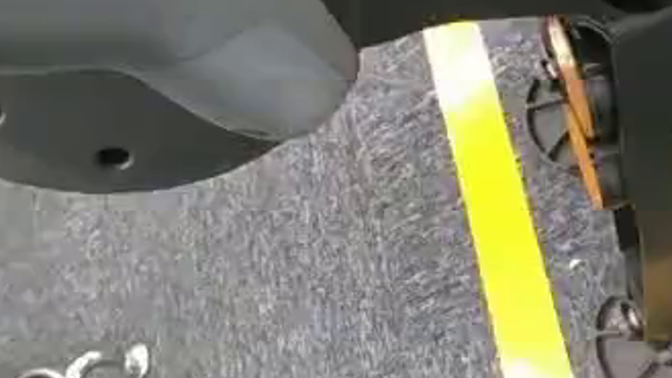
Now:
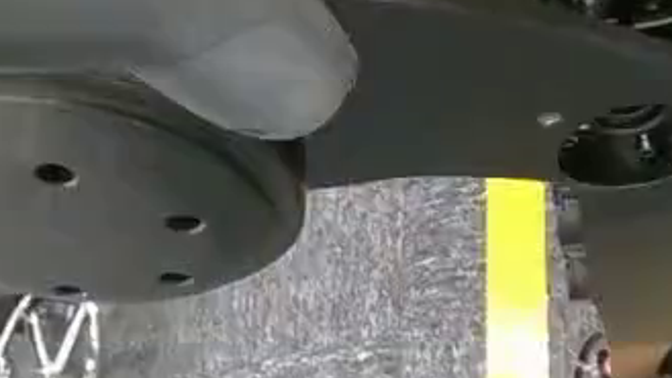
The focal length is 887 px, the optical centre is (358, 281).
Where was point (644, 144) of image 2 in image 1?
out of view
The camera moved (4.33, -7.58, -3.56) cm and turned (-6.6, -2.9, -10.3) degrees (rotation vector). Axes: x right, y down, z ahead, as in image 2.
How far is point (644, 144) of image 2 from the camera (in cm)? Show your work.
In image 1: out of view, so can't triangulate
Estimated depth ≈ 32.3 cm
